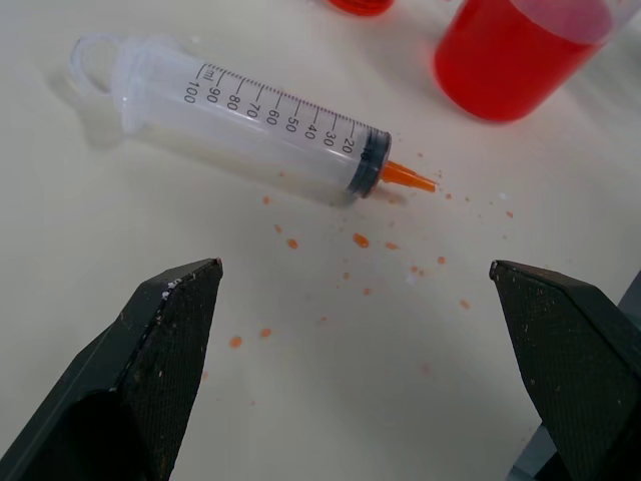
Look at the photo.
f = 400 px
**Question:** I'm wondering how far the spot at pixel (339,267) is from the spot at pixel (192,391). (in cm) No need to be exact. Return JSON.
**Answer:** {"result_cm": 12}

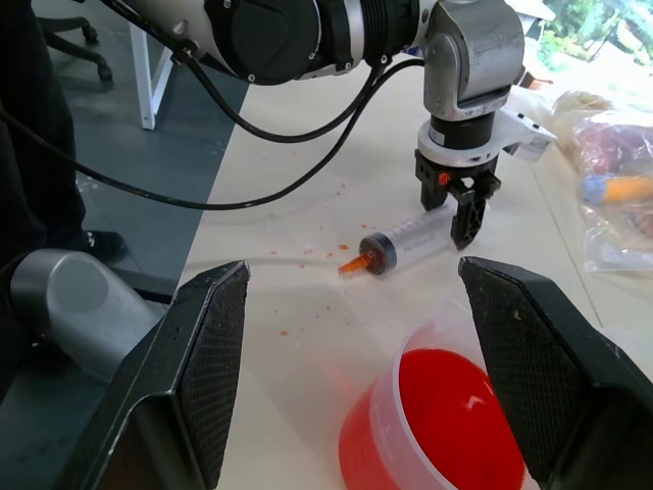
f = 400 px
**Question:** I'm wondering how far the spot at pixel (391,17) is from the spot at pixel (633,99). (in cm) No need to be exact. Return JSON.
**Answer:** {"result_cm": 52}

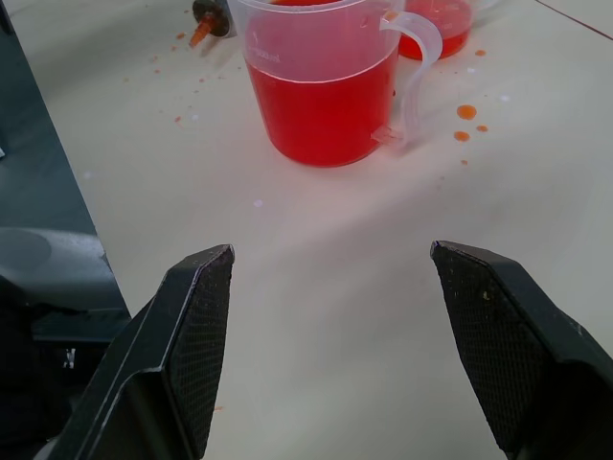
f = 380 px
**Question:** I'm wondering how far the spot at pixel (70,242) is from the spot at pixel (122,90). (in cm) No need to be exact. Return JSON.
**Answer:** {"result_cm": 20}

